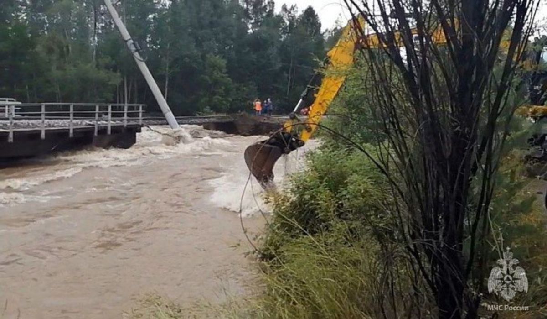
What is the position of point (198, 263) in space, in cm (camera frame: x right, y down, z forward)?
(-88, 121, 676)

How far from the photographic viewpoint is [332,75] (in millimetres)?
8938

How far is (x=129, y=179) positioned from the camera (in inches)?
566

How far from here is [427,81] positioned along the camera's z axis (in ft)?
7.13

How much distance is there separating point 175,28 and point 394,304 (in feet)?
145

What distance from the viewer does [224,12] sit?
49312mm

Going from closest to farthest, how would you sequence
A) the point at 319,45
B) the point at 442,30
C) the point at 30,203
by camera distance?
1. the point at 442,30
2. the point at 30,203
3. the point at 319,45

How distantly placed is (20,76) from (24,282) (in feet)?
98.5

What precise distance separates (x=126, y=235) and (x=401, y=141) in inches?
260

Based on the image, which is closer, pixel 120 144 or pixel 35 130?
pixel 35 130

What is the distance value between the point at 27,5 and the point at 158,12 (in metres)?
9.38

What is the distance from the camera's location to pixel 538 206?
4.36m

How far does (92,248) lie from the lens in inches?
296

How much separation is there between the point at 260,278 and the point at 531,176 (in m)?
3.17

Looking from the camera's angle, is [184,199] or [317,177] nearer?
[317,177]

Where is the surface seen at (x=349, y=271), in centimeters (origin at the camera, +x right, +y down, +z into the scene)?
(43, 64, 330)

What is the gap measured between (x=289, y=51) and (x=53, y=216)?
37.3 metres

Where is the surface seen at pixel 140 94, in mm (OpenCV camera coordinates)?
(-10345, -5039, 44938)

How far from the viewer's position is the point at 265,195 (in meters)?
6.73

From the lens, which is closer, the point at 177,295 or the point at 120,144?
the point at 177,295

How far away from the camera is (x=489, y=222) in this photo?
93.0 inches

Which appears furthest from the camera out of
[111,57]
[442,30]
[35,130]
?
[111,57]

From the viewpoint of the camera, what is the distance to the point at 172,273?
638 cm
